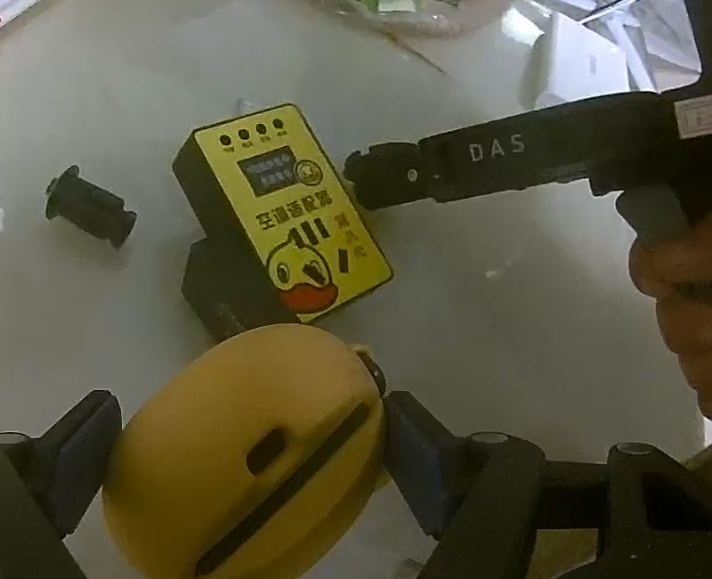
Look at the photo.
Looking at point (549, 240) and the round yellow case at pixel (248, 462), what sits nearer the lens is the round yellow case at pixel (248, 462).
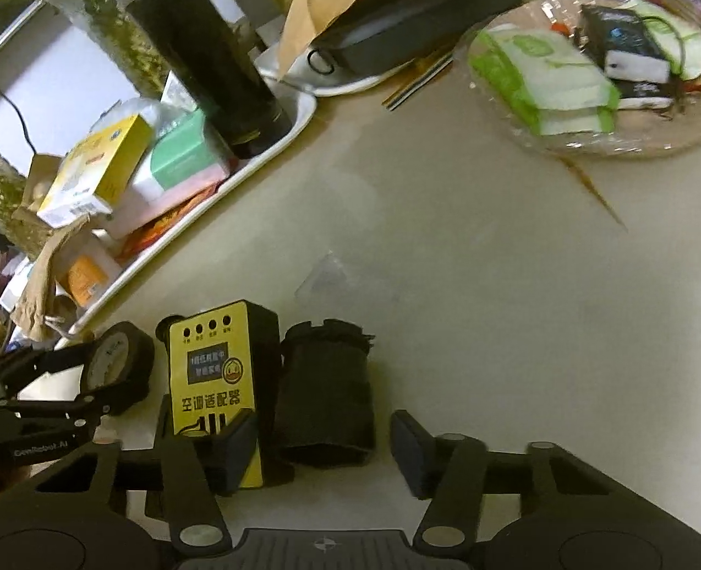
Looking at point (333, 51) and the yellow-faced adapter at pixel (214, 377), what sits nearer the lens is the yellow-faced adapter at pixel (214, 377).
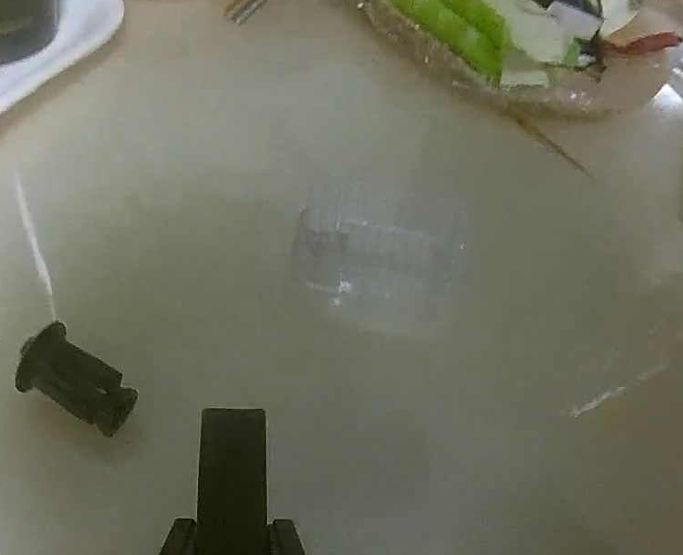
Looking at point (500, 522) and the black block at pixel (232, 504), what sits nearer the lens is the black block at pixel (232, 504).
